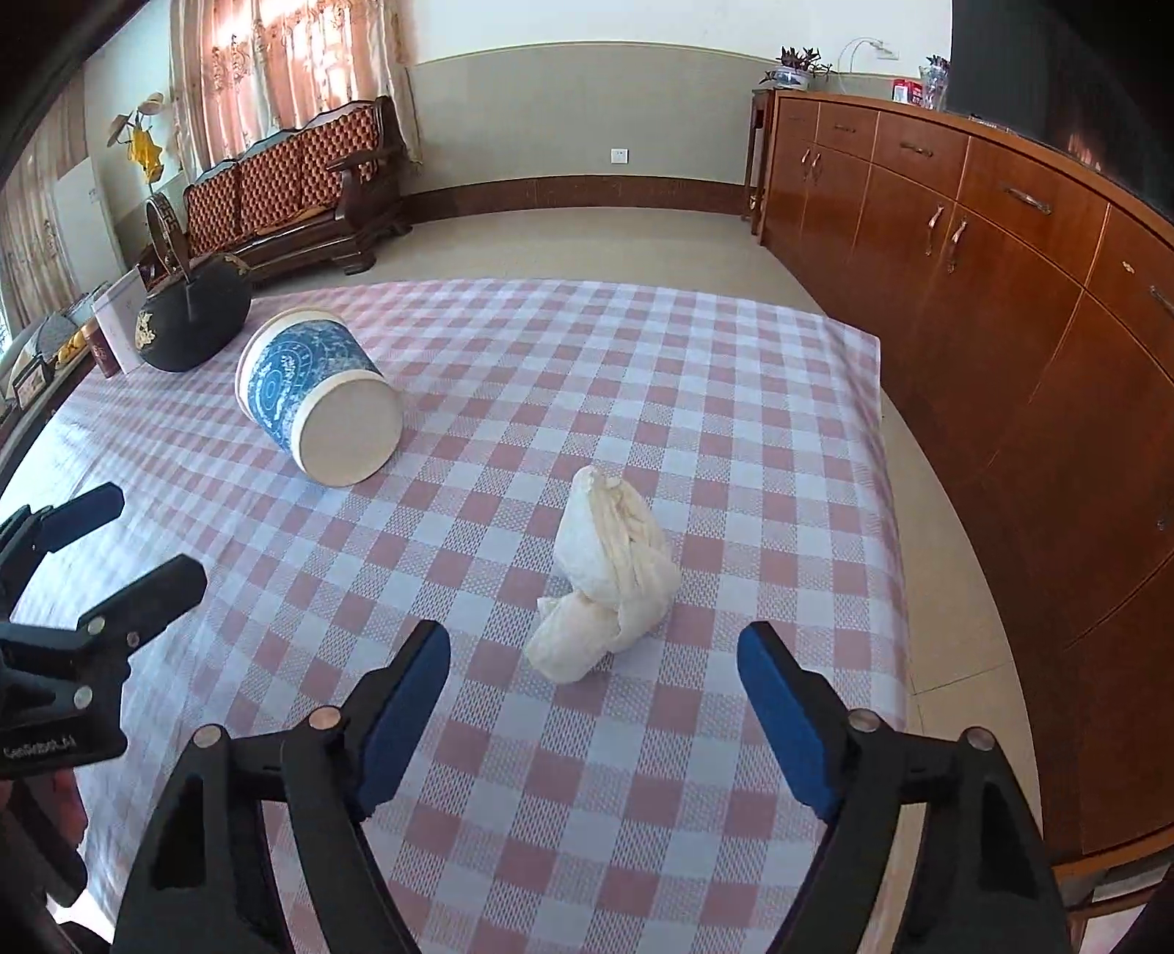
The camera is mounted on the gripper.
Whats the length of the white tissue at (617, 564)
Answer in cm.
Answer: roughly 5.4 cm
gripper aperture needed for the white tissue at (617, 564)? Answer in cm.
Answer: roughly 3.3 cm
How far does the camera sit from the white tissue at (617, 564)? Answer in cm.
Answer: roughly 11.7 cm
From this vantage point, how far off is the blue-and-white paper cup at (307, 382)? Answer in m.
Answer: roughly 0.149 m
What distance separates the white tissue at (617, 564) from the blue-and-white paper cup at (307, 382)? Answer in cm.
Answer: roughly 13.9 cm
